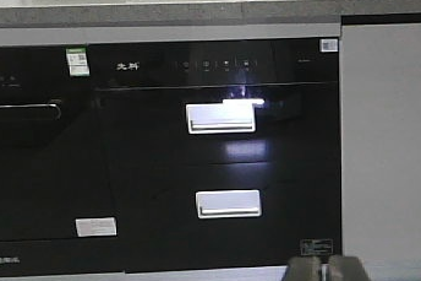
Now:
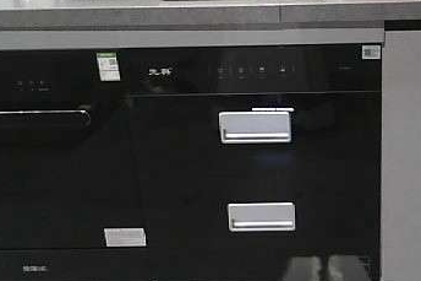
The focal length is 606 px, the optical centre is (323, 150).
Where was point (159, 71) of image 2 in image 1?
[127, 66]
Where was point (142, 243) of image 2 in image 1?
[113, 232]
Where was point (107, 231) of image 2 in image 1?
[78, 221]
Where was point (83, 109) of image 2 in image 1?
[54, 103]
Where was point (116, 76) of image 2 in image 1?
[86, 71]
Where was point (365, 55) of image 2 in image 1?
[323, 48]
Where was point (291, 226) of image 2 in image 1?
[257, 212]
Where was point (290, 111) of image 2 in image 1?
[256, 102]
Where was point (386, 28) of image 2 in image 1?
[342, 23]
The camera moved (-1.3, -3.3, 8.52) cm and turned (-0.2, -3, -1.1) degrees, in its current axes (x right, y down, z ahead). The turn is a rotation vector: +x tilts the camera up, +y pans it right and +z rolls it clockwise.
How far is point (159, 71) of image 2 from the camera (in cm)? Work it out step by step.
In image 1: (127, 66)
Lens distortion: small
Corrected for the turn = (127, 66) rotated by (0.2, 3, 1.1) degrees = (163, 62)
Parallax in y = 62 - 71 = -9 px, too small to triangulate
Depth ~ 135.9 cm
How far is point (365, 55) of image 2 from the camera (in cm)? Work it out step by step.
In image 1: (323, 48)
Lens distortion: small
Corrected for the turn = (323, 48) rotated by (0.2, 3, 1.1) degrees = (357, 46)
Parallax in y = 46 - 55 = -9 px, too small to triangulate
Depth ~ 133.3 cm
